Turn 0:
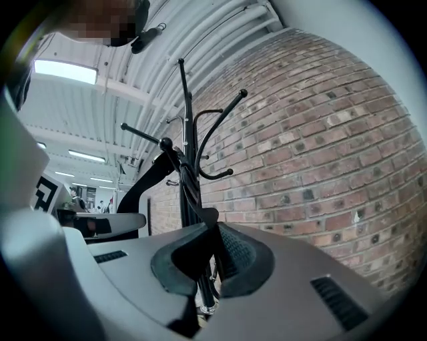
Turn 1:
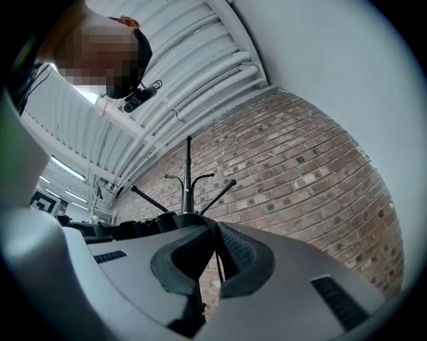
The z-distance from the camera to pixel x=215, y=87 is 84.2 cm.
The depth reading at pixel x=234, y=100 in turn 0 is 20.7 cm.
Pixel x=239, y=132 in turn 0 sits 52.3 cm from the camera.
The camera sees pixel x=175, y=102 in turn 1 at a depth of 89.4 cm.
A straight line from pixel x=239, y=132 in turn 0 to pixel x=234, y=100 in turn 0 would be 33.0 cm long.
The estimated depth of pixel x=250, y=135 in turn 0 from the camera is 47.6 cm.
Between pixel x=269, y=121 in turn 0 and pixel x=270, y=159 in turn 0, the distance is 18.8 cm.
